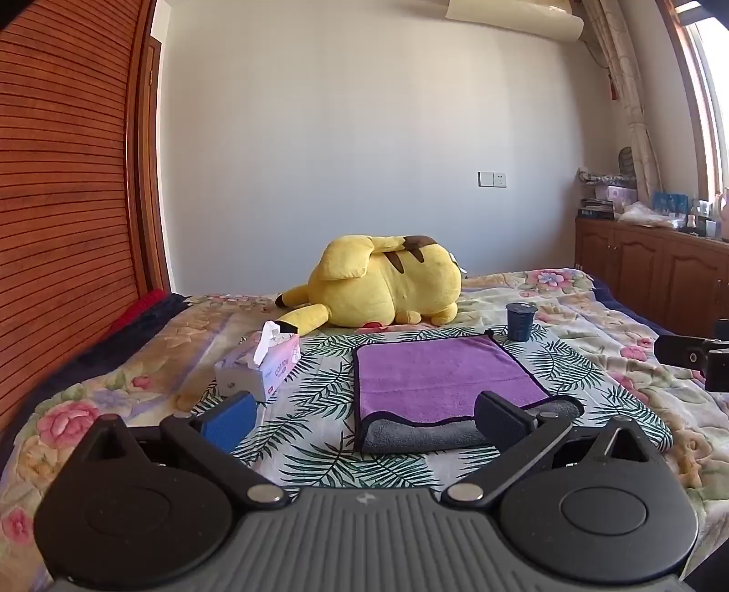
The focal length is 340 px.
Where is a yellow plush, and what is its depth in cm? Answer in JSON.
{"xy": [383, 280], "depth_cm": 78.3}
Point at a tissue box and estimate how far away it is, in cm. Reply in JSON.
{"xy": [233, 375], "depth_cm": 45.6}
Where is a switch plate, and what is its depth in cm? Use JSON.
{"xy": [484, 177], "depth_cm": 164.0}
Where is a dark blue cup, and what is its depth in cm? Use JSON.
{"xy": [520, 313], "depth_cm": 60.3}
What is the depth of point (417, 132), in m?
1.56
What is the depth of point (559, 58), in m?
1.38
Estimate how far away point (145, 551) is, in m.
0.04
